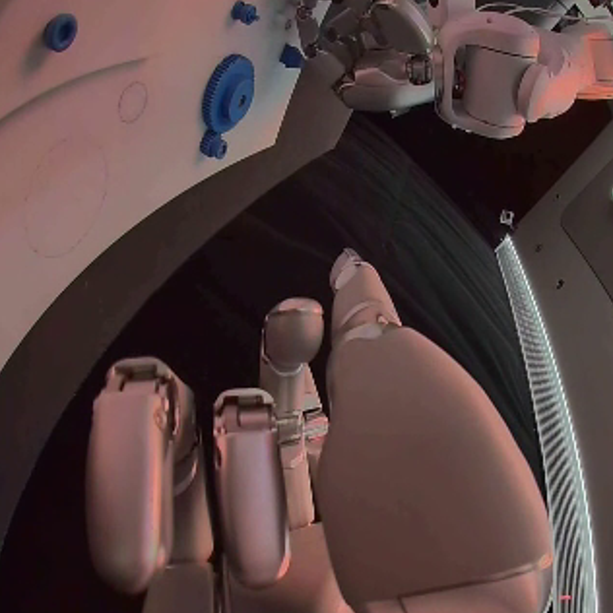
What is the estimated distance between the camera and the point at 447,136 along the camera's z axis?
224.8 cm

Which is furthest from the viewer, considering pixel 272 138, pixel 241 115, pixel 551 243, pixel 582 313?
pixel 551 243

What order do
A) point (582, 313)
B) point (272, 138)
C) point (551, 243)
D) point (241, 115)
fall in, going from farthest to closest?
1. point (551, 243)
2. point (582, 313)
3. point (272, 138)
4. point (241, 115)

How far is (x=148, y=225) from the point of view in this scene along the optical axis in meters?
0.236

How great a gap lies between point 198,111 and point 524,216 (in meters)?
3.185

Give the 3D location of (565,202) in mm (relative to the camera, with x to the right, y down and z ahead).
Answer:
(2319, -929, 1620)

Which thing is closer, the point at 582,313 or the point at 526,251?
the point at 582,313

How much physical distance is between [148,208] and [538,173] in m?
3.247

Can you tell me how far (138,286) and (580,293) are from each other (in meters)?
2.143

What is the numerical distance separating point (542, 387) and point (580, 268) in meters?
0.830

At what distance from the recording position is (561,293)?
4.217 feet

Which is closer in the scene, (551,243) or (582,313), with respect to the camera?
(582,313)

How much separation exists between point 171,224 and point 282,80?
7.34 inches

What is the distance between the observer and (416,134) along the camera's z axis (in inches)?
92.83

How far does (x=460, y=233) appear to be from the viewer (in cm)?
201.4

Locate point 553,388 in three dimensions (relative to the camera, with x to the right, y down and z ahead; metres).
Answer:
(1.418, 0.325, 1.028)

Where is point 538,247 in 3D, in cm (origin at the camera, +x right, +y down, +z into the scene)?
(203.7, -53.7, 175.6)

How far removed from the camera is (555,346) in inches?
45.44

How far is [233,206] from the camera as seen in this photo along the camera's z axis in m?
0.397

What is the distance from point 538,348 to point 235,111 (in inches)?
76.40

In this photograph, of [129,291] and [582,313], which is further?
[582,313]

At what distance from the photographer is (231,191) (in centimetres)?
36.3

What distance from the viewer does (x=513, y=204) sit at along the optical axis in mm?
2194
